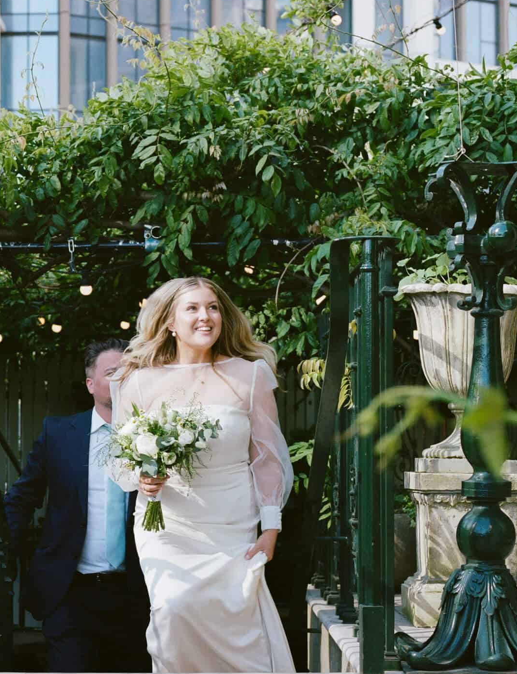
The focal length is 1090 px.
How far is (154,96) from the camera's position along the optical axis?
6.40 meters

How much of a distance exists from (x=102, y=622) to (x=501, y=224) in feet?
8.92

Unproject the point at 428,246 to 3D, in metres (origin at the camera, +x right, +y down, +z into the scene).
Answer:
(0.98, -0.53, 6.33)

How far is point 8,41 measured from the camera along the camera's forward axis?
22.0 m

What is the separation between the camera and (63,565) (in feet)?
16.8

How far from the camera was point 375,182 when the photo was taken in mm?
6476

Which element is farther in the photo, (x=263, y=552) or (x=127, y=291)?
(x=127, y=291)

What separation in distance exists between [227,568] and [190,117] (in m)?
2.88

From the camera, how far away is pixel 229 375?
4690mm

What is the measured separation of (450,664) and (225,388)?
5.03 ft

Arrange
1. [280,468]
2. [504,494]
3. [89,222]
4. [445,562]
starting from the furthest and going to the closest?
1. [89,222]
2. [445,562]
3. [280,468]
4. [504,494]

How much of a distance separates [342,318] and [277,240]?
6.10 ft

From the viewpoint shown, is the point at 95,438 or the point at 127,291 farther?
the point at 127,291

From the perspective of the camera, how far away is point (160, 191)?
21.3 ft

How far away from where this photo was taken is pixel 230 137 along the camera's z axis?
20.5ft

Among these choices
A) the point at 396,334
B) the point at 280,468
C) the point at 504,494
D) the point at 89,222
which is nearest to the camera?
the point at 504,494

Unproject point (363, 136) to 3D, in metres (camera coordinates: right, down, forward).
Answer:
(0.63, -1.20, 6.53)

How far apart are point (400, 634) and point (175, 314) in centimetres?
166

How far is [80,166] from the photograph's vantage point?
6489 mm

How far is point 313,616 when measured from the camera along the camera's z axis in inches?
223

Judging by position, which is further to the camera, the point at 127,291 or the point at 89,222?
the point at 127,291

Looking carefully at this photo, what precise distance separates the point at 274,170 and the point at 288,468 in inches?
85.4

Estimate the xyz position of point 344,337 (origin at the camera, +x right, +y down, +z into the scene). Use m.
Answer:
(0.37, 0.00, 4.78)
